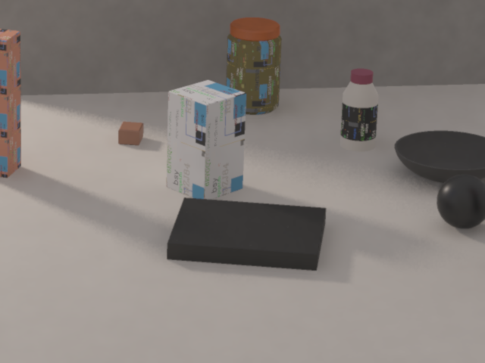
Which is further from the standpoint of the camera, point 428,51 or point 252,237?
point 428,51

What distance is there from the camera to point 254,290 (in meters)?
2.224

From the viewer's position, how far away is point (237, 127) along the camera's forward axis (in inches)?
97.32

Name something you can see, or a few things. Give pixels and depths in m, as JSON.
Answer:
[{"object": "bowl", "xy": [442, 154], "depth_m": 2.629}, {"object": "block", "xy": [130, 133], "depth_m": 2.640}]

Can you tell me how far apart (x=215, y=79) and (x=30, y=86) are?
27.3 cm

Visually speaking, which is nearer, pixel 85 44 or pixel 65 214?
pixel 65 214

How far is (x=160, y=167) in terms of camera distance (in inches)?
101.32

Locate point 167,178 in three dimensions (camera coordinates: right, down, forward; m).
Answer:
(-0.095, -0.004, 2.503)

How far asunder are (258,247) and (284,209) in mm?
125

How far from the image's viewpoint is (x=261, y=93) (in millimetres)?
2761

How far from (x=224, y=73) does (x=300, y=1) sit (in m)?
0.155

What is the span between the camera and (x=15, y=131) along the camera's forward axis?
99.33 inches

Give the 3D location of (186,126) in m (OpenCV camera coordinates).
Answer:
(-0.069, -0.068, 2.454)

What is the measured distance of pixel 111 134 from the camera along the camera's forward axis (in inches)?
105.68

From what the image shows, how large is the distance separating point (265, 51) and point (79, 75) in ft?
0.999

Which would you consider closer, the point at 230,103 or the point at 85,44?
the point at 230,103

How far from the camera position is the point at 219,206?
7.869ft

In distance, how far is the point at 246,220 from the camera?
2.359 m
